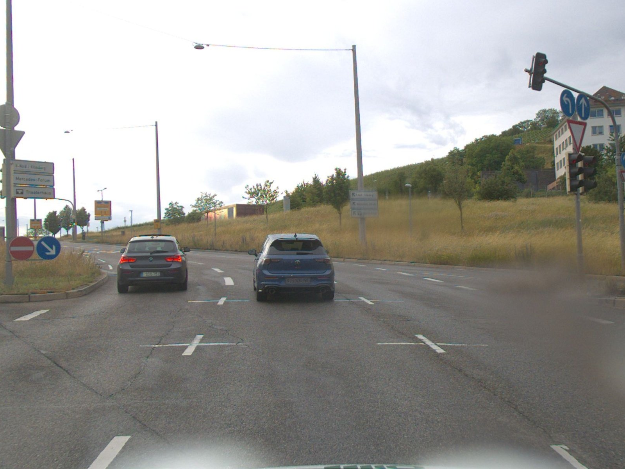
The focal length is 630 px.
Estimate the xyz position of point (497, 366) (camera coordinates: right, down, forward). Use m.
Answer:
(2.10, 1.43, 7.07)

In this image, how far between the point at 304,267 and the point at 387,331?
149 inches

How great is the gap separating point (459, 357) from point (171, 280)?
9750 mm

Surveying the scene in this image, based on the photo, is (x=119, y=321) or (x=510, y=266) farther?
(x=510, y=266)

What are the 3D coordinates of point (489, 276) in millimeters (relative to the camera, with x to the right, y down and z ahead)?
(6377, 1432, 22468)

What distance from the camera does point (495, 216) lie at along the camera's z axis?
5219 cm

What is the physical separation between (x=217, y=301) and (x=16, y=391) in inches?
306

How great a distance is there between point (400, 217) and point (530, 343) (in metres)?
53.3

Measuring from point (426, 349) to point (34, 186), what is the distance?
23.3m

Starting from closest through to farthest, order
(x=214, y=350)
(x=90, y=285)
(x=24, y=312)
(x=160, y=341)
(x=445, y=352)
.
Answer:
(x=445, y=352) < (x=214, y=350) < (x=160, y=341) < (x=24, y=312) < (x=90, y=285)

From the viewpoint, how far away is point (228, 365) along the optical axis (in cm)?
757

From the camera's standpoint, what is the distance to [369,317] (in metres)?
11.2

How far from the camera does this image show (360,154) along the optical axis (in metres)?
36.7

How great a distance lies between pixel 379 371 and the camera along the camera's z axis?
711 cm

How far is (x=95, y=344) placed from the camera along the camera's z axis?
922 centimetres

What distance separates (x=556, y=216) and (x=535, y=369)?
4212 centimetres

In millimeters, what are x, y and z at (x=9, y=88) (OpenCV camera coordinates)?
(-12692, -5855, 27073)

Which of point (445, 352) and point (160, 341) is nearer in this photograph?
point (445, 352)

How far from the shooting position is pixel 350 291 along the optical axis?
53.3 feet

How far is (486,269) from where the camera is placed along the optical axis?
25585 millimetres

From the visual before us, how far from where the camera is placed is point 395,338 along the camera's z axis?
9.17 meters

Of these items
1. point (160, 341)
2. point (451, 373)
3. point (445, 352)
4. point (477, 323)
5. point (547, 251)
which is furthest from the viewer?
point (547, 251)

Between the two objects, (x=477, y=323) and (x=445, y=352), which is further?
(x=477, y=323)
